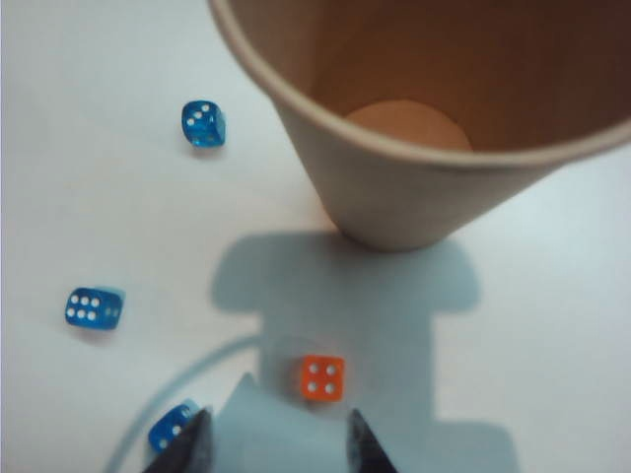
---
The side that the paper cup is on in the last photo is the right.
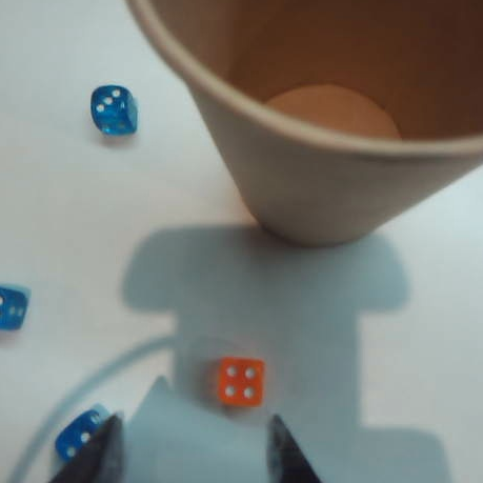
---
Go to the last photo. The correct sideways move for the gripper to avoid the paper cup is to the left.
